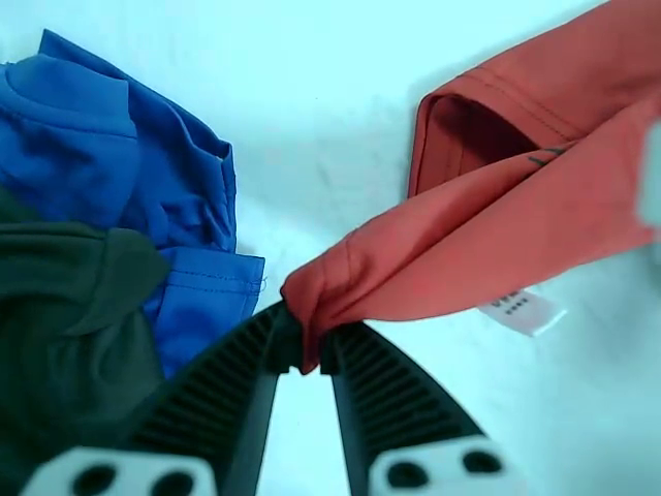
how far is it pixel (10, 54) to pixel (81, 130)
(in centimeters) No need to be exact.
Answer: ~8 cm
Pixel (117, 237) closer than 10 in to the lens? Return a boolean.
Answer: true
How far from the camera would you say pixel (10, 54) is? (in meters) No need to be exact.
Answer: ~0.22 m
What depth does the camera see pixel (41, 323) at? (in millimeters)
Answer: ~161 mm
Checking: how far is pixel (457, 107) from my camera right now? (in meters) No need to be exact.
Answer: ~0.20 m
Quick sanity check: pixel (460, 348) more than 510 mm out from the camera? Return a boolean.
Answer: false
